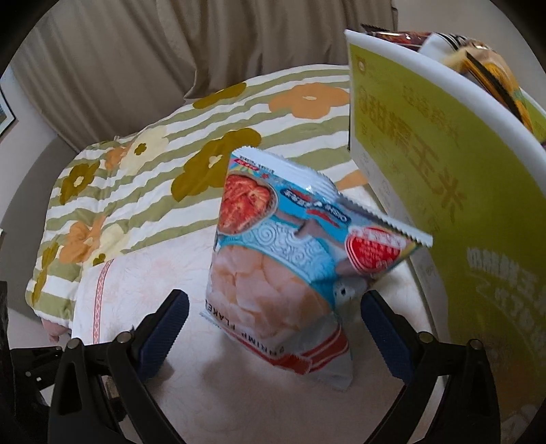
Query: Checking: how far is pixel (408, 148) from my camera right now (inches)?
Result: Roughly 3.3 inches.
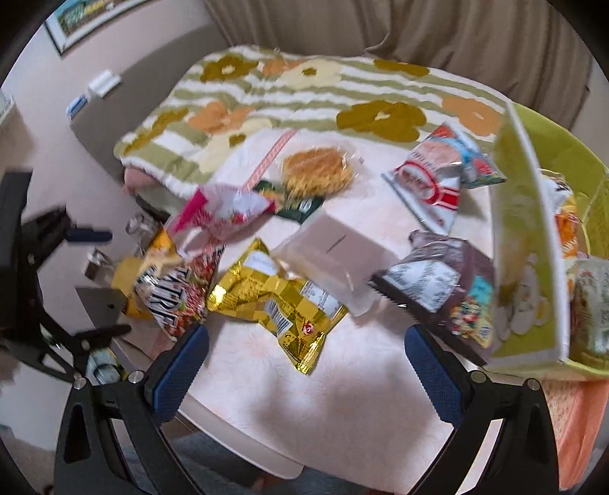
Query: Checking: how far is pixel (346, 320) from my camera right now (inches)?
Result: Roughly 8.5 inches.
